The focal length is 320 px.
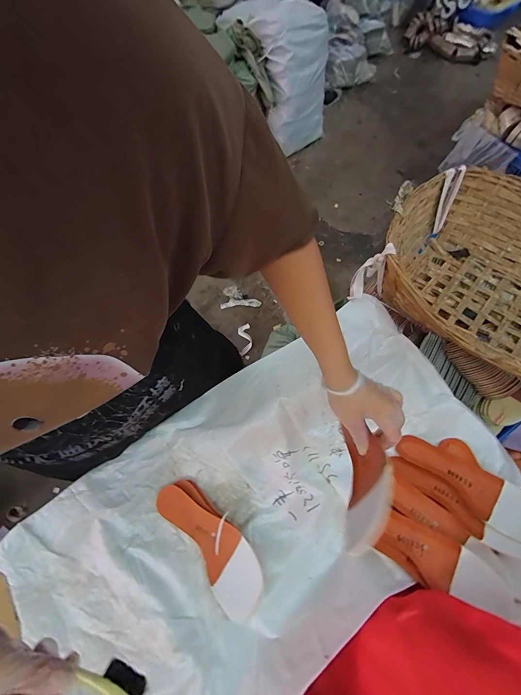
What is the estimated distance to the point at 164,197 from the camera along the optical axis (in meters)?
0.22

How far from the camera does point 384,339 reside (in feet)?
2.21

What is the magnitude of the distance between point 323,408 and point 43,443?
1.515ft

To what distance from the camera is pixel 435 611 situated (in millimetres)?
436

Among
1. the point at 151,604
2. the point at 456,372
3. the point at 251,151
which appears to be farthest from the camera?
the point at 456,372

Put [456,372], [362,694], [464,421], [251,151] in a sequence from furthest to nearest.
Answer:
[456,372]
[464,421]
[362,694]
[251,151]

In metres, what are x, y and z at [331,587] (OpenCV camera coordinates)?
(0.119, 0.401, 0.526)

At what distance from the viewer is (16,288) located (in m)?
0.19

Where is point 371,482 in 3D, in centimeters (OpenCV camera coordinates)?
(14.2, 17.3, 40.3)

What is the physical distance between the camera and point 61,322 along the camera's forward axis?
0.691 ft

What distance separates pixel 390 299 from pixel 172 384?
1.721ft

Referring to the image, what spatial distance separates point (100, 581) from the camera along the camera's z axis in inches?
22.26

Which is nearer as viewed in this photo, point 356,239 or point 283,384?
point 283,384

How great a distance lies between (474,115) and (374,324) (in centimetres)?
157.3

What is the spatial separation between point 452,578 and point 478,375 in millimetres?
417

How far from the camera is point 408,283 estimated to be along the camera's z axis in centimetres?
61.6

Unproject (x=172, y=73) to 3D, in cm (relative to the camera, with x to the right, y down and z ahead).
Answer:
(-5.2, -16.2, 18.6)

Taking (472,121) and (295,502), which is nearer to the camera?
(295,502)

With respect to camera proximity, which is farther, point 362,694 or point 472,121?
point 472,121

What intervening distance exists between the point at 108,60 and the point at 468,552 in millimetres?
703

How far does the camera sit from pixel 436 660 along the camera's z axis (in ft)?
1.30

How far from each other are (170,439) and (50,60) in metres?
0.60

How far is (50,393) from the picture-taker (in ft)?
0.79
